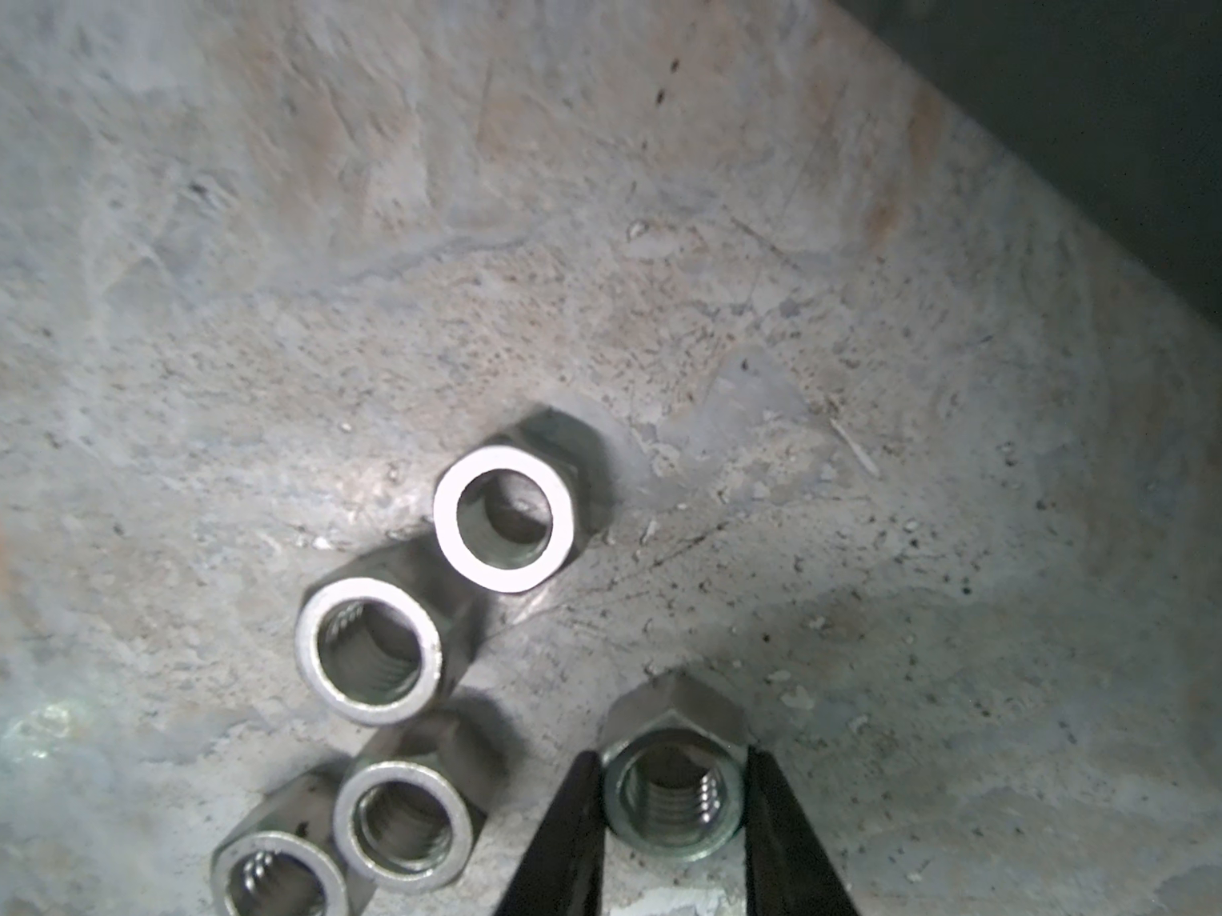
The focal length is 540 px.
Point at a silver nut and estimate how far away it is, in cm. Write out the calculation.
Location: (673, 734)
Edges: (602, 758), (742, 773)
Size in the image = √((742 - 602)² + (773 - 758)²) = 141 px
Physical size ≈ 2.2 cm
Depth = focal length × physical size / size in the image = 540 × 2.2 / 141 = 8.4 cm
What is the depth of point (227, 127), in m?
0.082
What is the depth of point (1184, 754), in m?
0.095
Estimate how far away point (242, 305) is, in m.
0.086
